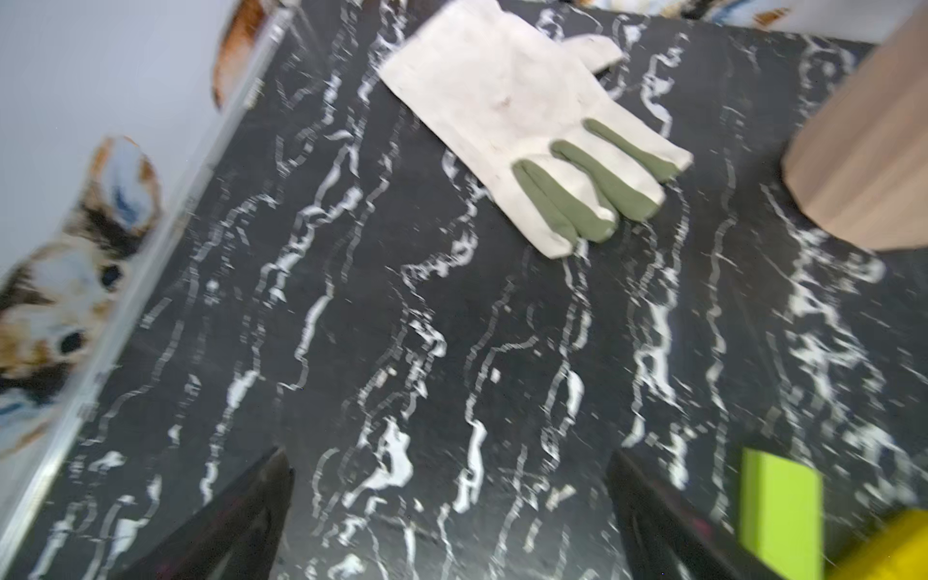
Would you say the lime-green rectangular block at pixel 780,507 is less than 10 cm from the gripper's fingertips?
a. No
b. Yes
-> a.
